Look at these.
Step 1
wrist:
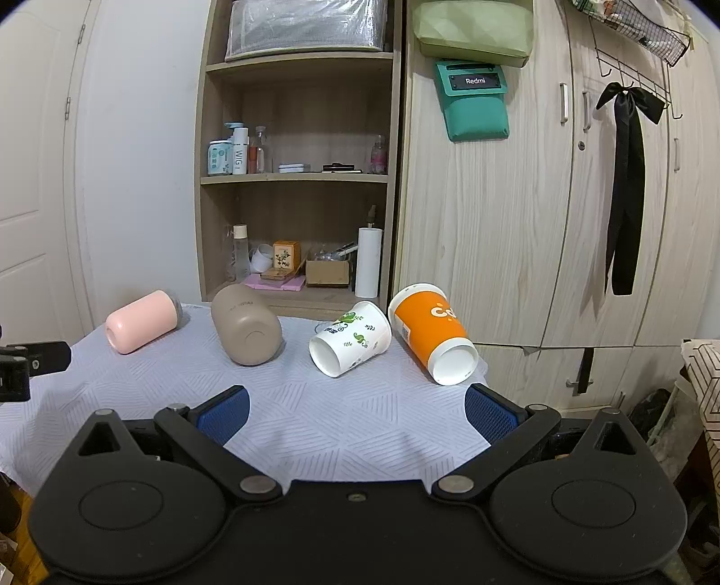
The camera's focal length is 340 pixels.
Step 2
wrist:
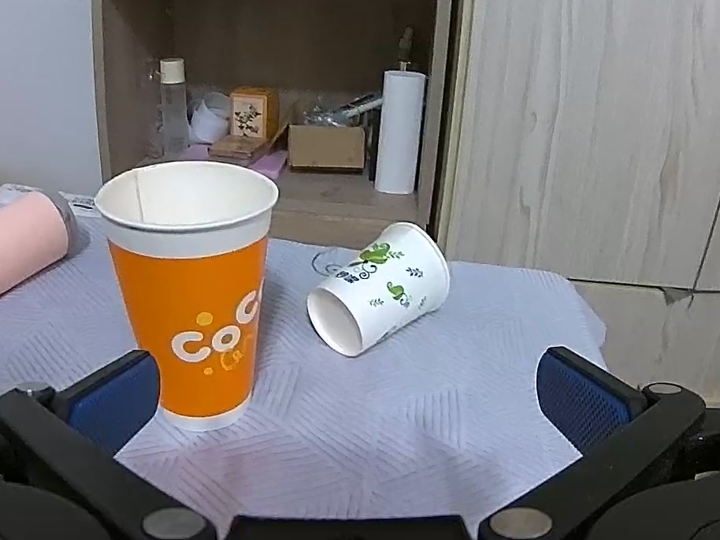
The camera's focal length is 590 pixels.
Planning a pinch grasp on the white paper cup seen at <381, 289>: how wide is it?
approx. 2.3 inches
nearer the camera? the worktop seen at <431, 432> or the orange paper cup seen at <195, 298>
the orange paper cup
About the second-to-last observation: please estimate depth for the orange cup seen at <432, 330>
approx. 15.2 inches
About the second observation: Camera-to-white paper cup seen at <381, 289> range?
approx. 14.6 inches
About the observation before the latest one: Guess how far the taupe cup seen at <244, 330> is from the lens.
approx. 14.3 inches
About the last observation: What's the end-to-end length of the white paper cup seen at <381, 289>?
approx. 4.0 inches
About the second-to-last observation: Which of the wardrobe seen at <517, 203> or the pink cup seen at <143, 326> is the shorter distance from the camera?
the pink cup
